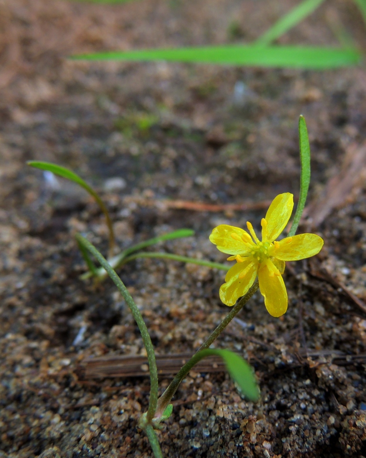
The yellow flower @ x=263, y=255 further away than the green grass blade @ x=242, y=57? Nope.
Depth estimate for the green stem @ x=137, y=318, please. About 4.2 cm.
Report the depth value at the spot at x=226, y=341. About 4.9 cm.
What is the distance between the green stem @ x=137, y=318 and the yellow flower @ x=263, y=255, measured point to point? About 1.2 cm.
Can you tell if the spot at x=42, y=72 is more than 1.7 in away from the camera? Yep.
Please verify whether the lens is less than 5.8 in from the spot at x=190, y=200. Yep.
